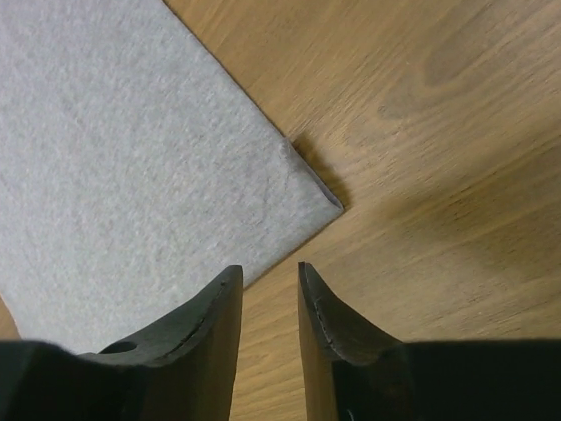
### Depth of the spot at 294,182 from the viewer? [cm]
approx. 20.4 centimetres

### Identify whichever of the spot at 415,80 and the spot at 59,177 lies farther from the camera.
the spot at 59,177

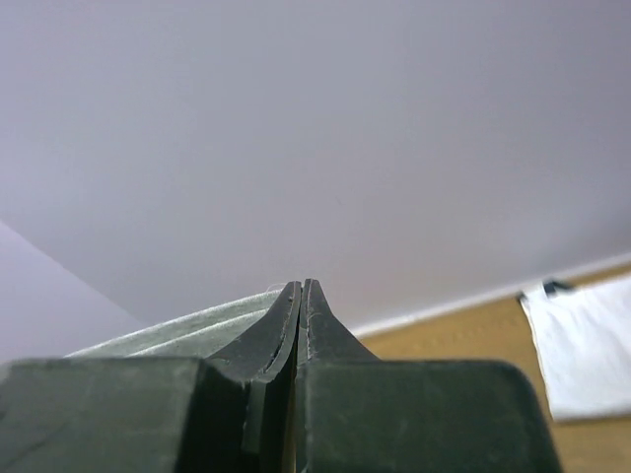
### Depth of the spot at 502,83 from the viewer? [cm]
approx. 52.6 centimetres

### Identify whichever of the spot at 310,222 and the spot at 562,409 lies farther from the camera.
the spot at 310,222

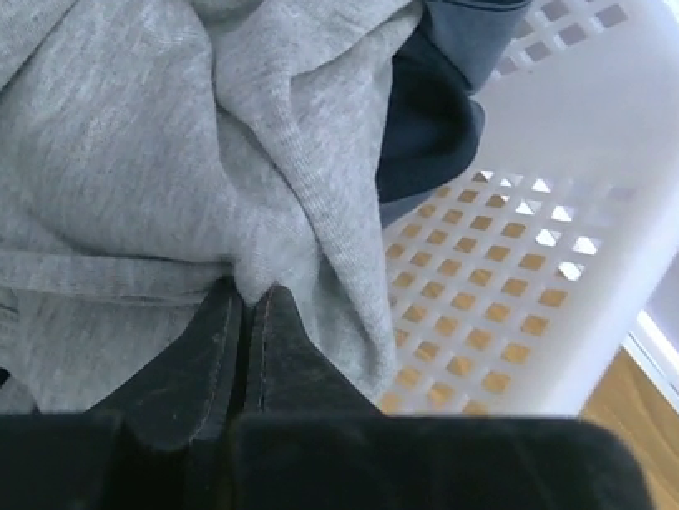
### Depth of the spot at 414,58 from the viewer? [cm]
approx. 20.4 centimetres

### Identify whichever of the spot at 631,299 and the spot at 274,218 lies farther from the camera.
the spot at 631,299

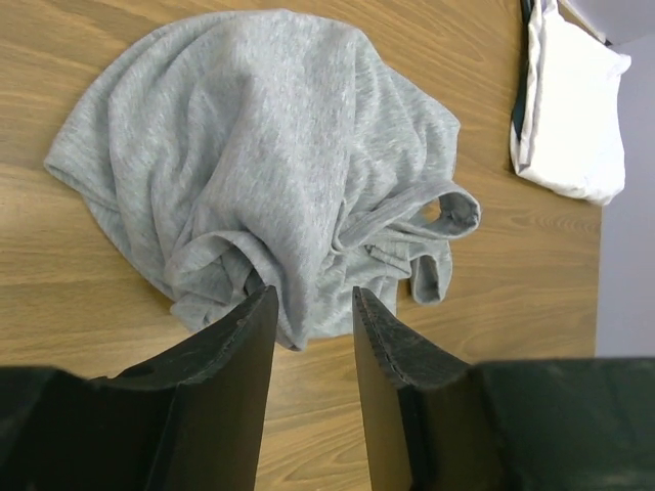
### Depth of the spot at 333,385 from the viewer? [cm]
approx. 30.9 centimetres

